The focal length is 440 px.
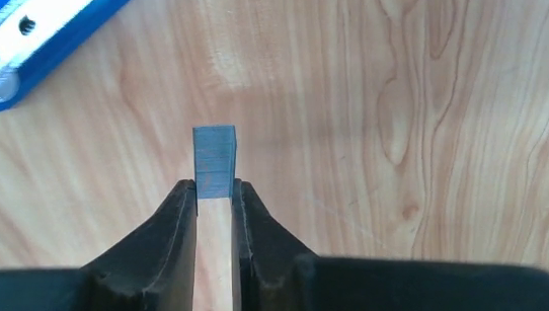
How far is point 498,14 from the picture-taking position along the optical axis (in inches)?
6.92

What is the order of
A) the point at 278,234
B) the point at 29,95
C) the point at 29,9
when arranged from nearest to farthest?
the point at 278,234
the point at 29,9
the point at 29,95

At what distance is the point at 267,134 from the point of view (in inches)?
7.73

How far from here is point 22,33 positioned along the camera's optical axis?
0.130 meters

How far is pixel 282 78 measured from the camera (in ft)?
0.597

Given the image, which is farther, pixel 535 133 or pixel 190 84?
pixel 535 133

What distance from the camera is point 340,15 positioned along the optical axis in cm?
17.0

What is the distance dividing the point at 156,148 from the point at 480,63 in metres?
0.141

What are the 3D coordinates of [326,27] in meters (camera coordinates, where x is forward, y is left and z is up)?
(0.172, -0.020, 0.050)

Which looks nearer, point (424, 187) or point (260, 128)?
point (260, 128)

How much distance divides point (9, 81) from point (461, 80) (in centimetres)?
18.2

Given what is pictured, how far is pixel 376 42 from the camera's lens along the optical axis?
0.581ft

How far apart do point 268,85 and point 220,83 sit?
0.020 meters

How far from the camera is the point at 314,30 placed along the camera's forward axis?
17.2 cm

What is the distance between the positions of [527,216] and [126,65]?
20.7 cm

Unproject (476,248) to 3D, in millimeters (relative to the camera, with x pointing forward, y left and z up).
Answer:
(246, -104, -48)

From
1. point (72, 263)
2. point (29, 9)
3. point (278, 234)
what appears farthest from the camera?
point (72, 263)

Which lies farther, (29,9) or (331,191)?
(331,191)

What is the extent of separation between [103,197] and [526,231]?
21.4 centimetres

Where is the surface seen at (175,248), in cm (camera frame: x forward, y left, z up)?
(8.7, 2.0, -1.9)

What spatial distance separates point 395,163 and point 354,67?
0.054 meters

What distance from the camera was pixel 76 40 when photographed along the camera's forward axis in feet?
0.501

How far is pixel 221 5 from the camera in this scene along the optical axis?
163mm
